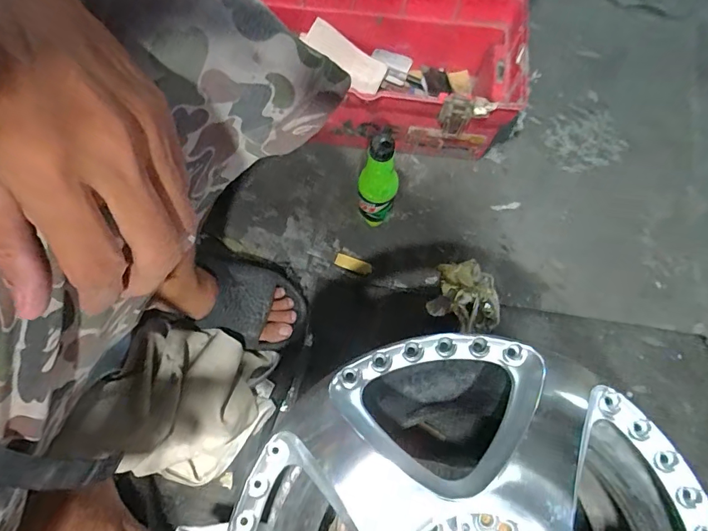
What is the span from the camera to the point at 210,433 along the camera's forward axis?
56.3 centimetres

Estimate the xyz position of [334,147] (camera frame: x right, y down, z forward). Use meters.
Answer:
(-0.033, -0.194, 0.721)

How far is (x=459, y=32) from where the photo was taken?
2.264 feet

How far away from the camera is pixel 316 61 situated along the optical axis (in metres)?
0.249

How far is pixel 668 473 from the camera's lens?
0.397 metres

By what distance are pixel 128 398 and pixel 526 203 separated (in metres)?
0.642

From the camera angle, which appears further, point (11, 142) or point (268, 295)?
point (268, 295)

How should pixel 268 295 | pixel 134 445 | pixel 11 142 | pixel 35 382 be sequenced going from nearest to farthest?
1. pixel 11 142
2. pixel 35 382
3. pixel 134 445
4. pixel 268 295

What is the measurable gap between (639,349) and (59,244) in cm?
72.8

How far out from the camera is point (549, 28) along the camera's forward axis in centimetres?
79.9

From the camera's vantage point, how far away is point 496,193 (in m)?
0.717

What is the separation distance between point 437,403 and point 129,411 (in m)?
0.372

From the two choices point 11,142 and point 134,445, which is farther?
point 134,445

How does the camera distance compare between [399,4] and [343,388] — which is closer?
[343,388]

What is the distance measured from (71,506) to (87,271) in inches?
17.83

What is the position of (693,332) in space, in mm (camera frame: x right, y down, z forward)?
(503, 98, 647)

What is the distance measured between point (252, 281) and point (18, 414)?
1.188 feet

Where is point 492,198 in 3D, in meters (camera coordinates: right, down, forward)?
(0.227, -0.109, 0.714)

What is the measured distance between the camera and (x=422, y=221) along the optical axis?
2.321 ft

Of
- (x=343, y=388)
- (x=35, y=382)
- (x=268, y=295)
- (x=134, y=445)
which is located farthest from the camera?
(x=268, y=295)

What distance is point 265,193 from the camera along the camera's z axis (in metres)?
0.729

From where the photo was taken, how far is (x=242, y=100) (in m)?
0.251

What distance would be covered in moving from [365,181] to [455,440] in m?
0.379
